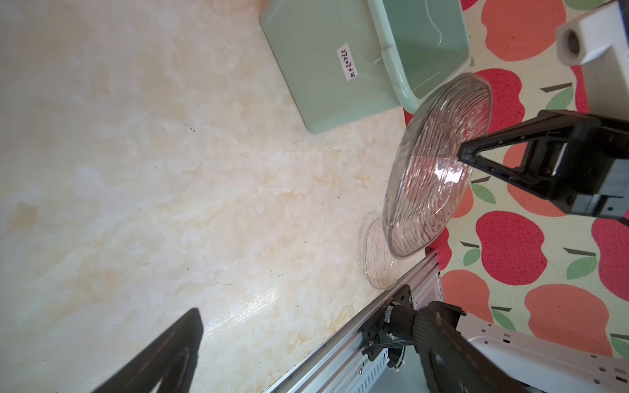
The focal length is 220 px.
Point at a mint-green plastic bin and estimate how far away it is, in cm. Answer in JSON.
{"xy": [407, 41], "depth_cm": 50.4}
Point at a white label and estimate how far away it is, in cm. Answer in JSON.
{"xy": [344, 52], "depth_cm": 28.0}
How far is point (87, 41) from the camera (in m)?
0.222
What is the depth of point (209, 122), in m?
0.292
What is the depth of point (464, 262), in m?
0.659
